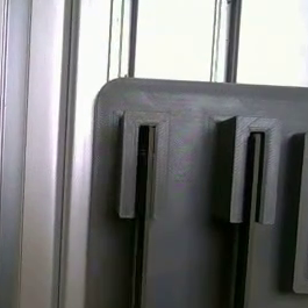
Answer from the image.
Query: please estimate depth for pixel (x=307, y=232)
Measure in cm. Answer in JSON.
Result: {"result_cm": 16.7}
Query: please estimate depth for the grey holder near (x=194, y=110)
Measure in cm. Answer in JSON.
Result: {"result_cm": 17.5}
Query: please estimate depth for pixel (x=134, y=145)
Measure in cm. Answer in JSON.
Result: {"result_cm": 15.6}
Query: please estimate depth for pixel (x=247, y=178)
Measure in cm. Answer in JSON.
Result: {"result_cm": 15.3}
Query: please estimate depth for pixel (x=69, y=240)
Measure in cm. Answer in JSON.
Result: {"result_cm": 17.2}
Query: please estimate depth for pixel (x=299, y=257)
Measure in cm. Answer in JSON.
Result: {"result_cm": 16.7}
